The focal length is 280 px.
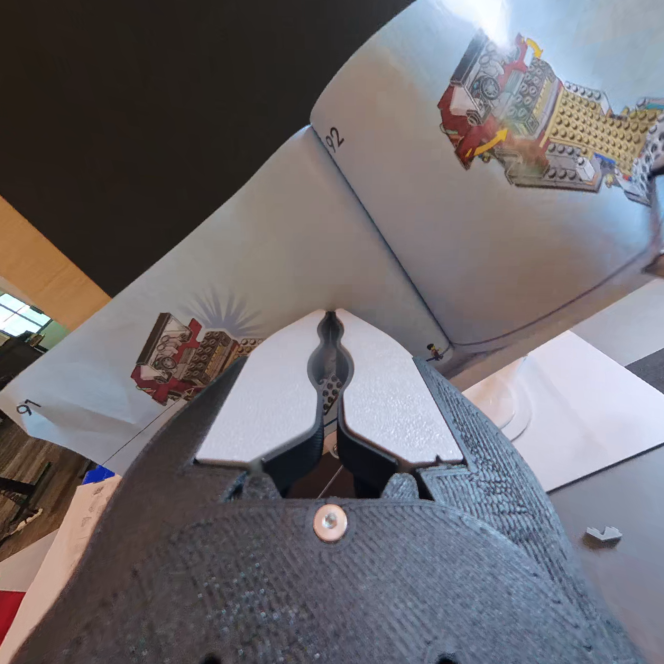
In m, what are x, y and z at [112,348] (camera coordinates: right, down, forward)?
(-0.101, 0.007, 0.129)

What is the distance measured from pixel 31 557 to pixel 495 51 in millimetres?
901

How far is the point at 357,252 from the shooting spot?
12.5 cm

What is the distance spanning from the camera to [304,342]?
0.103 meters

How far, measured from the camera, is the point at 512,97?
0.315ft

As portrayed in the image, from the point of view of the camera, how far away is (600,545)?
0.189 metres

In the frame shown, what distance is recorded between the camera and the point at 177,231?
12.3 cm

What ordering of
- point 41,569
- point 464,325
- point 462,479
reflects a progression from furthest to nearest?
point 41,569 > point 464,325 > point 462,479

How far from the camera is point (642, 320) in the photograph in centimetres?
25.4

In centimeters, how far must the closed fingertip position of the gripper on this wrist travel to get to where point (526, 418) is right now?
22.2

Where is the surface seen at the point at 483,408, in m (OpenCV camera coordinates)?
(0.148, 0.074, 0.272)

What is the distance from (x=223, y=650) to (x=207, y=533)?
15mm

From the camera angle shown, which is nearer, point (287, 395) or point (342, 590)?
point (342, 590)

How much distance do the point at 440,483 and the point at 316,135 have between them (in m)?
0.123

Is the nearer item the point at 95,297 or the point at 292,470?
the point at 292,470

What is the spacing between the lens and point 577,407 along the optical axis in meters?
0.239

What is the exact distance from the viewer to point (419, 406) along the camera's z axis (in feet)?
0.256

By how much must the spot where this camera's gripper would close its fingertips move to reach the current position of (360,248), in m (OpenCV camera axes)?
(0.013, -0.028, -0.020)

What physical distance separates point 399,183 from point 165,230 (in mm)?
102

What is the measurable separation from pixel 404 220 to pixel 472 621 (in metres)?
0.117

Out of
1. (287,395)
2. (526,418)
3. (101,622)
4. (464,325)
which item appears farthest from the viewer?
(526,418)

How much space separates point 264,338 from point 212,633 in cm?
10.6

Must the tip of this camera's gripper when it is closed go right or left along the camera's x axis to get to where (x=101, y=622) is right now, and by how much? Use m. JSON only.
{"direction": "left", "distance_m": 0.032}

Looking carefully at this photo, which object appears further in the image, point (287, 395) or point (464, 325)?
point (464, 325)

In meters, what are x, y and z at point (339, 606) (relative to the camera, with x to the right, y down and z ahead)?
(0.001, 0.040, 0.041)

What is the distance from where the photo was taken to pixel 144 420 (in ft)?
0.468

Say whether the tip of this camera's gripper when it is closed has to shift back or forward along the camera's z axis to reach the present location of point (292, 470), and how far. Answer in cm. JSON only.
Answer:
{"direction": "back", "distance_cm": 7.3}
